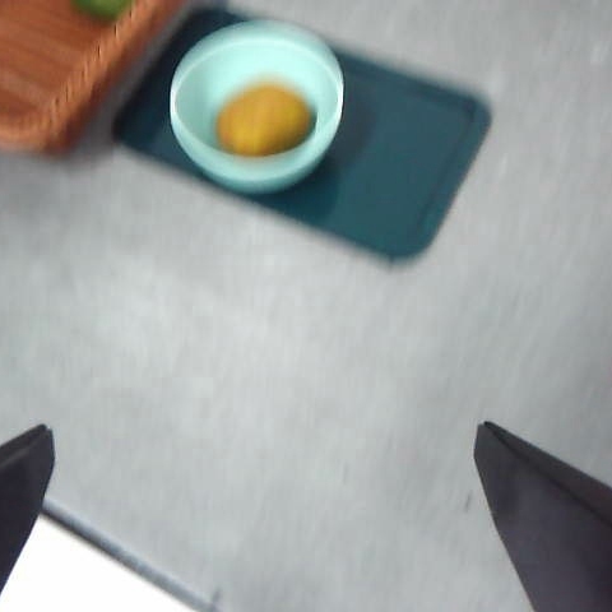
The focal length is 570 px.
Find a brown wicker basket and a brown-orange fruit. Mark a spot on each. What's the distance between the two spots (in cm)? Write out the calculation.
Brown wicker basket: pixel (0, 58), depth ≈ 48.9 cm
Brown-orange fruit: pixel (263, 117), depth ≈ 39.7 cm
Difference in the image plane ≈ 23.6 cm
Depth difference = 48.9 - 39.7 = 9.2 cm
Distance = sqrt(difference in the image plane^2 + depth difference^2) = sqrt(23.6^2 + 9.2^2) = 25.3 cm
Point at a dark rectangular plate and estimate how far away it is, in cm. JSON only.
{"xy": [420, 153], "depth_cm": 43.7}
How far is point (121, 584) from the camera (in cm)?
35.0
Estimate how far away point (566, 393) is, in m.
0.37
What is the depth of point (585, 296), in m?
0.39
